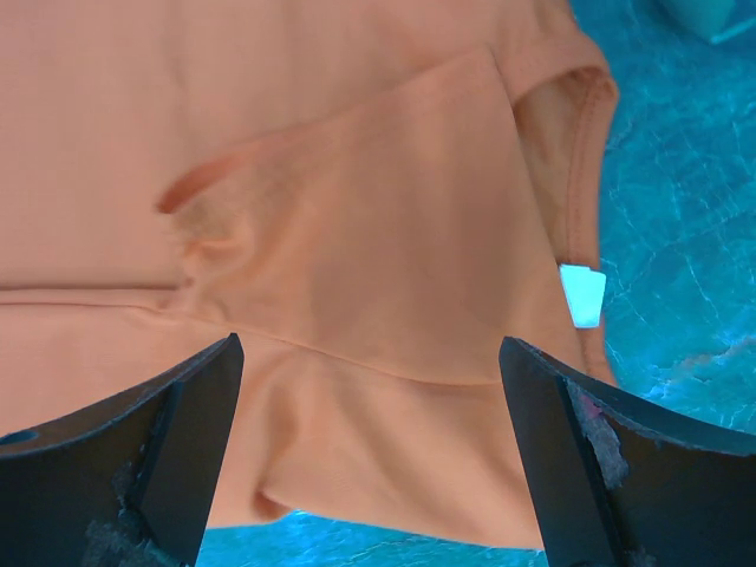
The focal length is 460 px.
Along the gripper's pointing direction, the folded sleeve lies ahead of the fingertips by 62 mm.
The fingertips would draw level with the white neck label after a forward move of 45 mm.
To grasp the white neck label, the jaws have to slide right.
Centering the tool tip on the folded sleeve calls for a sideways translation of 4 mm right.
